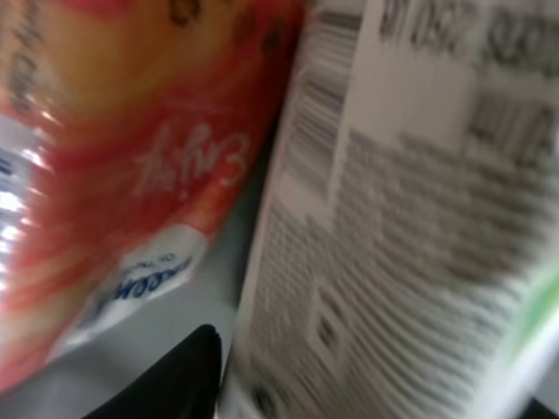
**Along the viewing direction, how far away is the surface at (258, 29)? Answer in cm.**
about 7.6 cm

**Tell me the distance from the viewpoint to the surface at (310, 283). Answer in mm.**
about 71 mm

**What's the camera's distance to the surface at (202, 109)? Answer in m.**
about 0.074 m

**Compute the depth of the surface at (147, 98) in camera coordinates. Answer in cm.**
about 6.4 cm

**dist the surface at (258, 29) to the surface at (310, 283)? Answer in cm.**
about 4.9 cm

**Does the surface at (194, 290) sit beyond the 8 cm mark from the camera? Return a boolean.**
true

